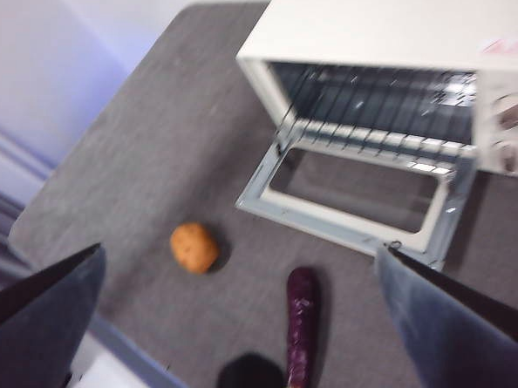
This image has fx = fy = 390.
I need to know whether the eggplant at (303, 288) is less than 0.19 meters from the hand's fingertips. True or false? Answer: false
